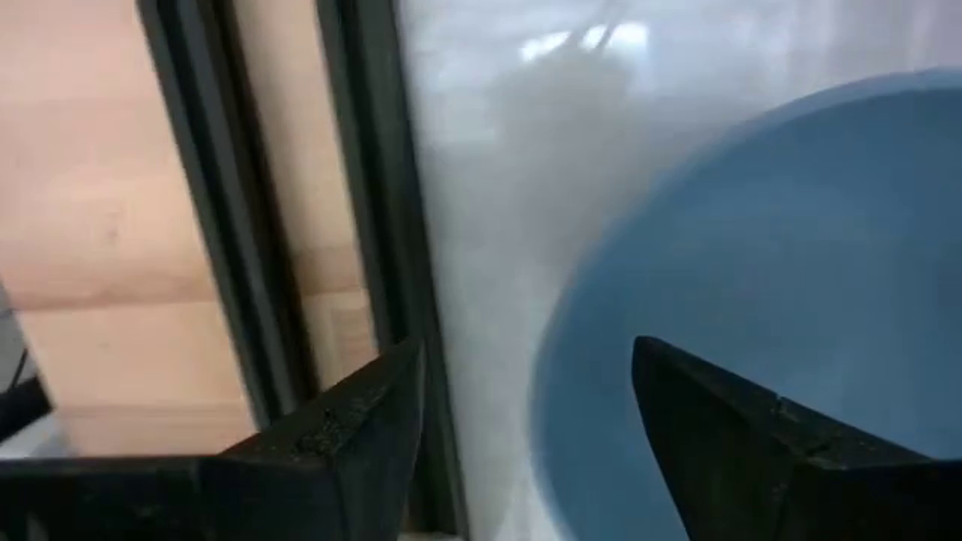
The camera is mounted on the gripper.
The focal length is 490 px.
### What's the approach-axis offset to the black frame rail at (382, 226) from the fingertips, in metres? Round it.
about 0.07 metres

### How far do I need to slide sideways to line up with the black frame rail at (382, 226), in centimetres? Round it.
left by 5 centimetres

